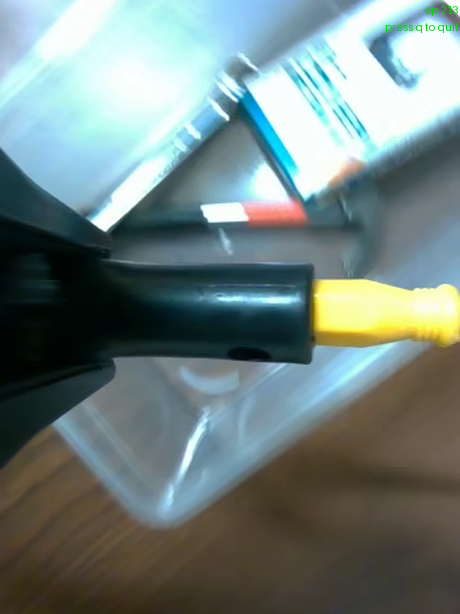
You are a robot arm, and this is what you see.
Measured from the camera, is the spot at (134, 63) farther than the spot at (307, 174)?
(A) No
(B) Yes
(B)

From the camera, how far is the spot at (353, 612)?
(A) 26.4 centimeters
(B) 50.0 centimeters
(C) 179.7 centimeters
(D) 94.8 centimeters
(A)

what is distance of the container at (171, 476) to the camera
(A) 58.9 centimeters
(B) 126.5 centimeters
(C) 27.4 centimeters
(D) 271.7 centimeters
(C)

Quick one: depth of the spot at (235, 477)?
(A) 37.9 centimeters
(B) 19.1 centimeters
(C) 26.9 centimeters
(C)

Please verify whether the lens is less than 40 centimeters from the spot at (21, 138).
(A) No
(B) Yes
(B)

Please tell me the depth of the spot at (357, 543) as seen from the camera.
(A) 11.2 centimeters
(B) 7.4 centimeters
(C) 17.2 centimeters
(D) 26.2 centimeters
(D)

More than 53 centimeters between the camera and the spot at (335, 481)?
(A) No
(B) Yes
(A)

